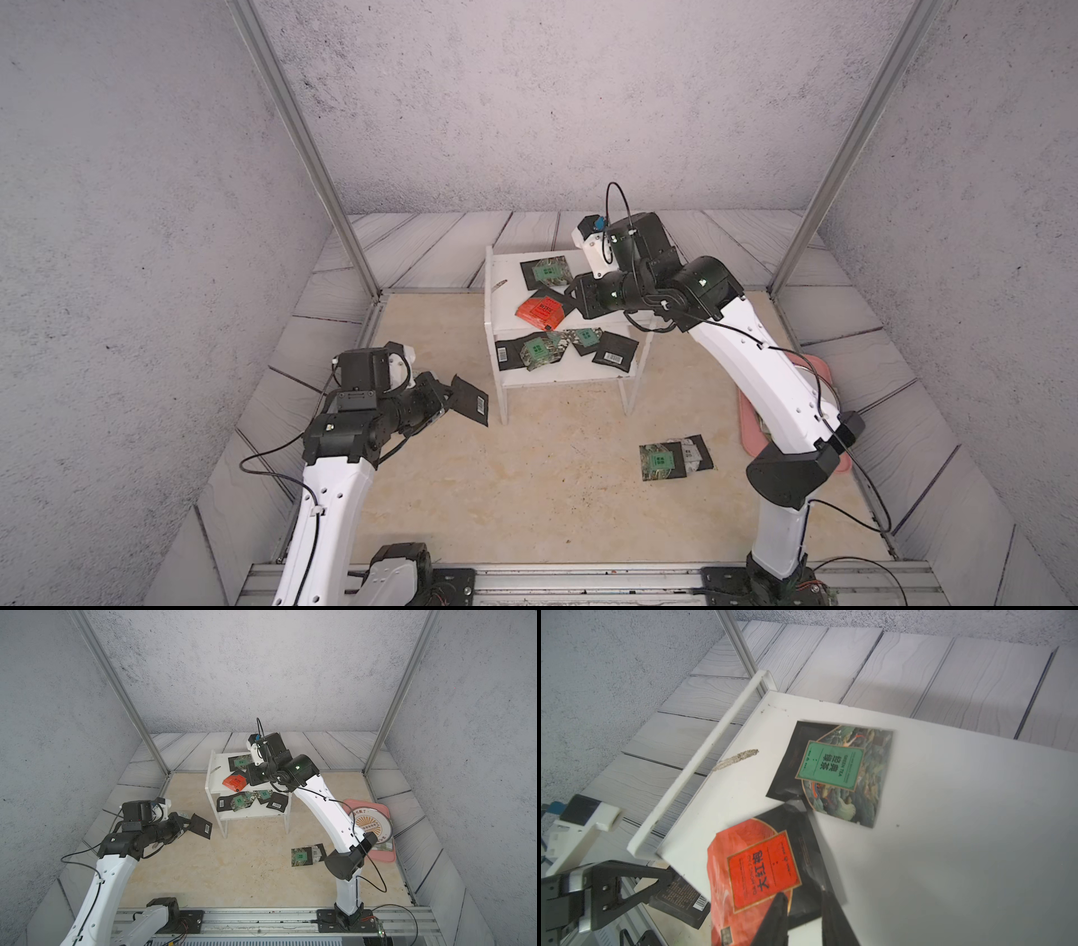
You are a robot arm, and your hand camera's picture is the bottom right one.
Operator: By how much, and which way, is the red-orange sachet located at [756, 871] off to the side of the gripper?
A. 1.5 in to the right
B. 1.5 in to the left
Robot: B.
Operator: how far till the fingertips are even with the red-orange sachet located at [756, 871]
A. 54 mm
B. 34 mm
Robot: B.
